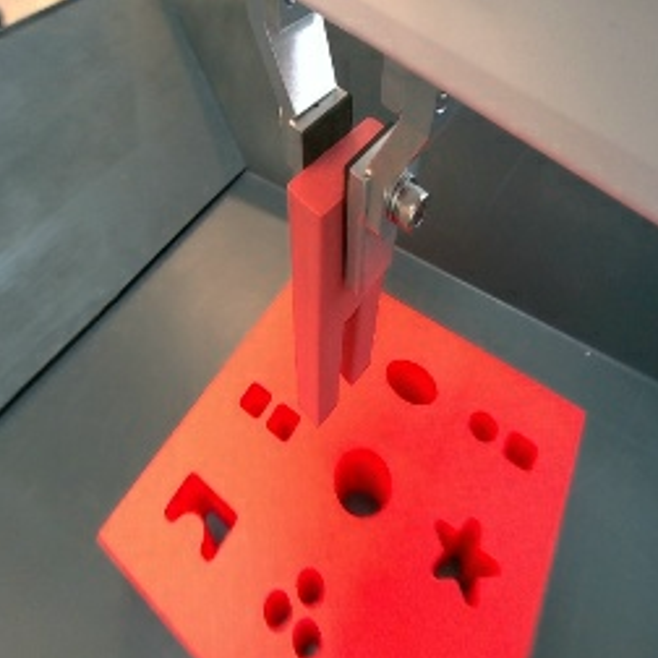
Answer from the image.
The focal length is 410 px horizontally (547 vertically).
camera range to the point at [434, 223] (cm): 40.6
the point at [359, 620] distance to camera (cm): 21.9
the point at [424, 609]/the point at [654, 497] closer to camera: point at [424, 609]
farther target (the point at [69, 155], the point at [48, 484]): point at [69, 155]
